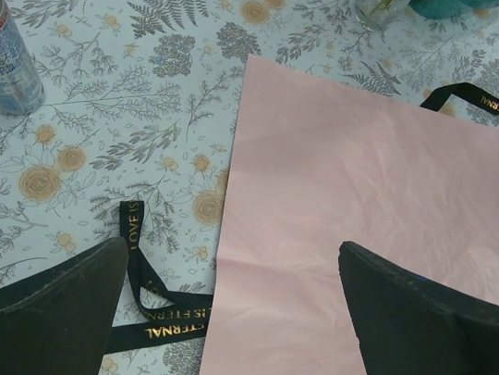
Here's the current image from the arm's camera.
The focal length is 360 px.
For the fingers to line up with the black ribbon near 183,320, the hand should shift 5 centimetres left.
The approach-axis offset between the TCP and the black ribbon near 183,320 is 6 centimetres.
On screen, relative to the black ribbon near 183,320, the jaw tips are higher.
